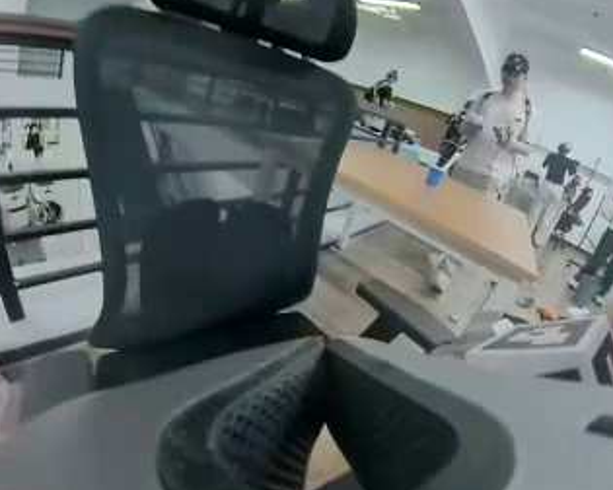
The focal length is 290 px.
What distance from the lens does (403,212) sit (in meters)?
0.84

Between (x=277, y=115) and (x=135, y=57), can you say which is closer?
(x=135, y=57)

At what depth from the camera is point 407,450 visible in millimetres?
71

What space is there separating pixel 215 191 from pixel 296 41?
29.9 cm

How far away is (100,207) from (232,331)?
14.86 inches

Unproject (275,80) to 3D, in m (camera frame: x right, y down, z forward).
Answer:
(-0.057, -0.282, 0.452)

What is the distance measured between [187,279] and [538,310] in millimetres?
2714

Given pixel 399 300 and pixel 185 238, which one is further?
pixel 399 300

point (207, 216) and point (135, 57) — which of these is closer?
point (135, 57)

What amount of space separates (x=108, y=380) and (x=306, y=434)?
0.55m

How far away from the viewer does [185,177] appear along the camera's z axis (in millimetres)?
435

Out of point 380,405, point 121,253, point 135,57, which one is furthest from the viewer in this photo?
point 121,253

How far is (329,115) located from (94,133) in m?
0.42

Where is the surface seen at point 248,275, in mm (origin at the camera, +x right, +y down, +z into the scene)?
(-119, 63, 596)

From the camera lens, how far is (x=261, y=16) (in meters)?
0.37

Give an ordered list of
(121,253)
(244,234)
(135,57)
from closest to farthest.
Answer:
(135,57)
(121,253)
(244,234)

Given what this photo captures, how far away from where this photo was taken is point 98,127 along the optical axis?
0.32 metres

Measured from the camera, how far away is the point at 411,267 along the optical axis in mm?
2108

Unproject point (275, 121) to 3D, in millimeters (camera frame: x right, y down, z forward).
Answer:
(-58, -219, 487)

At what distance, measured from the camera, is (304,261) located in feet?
2.24

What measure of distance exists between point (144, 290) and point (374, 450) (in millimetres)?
485

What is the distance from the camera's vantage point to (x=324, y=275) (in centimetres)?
176.9

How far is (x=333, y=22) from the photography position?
0.42 metres
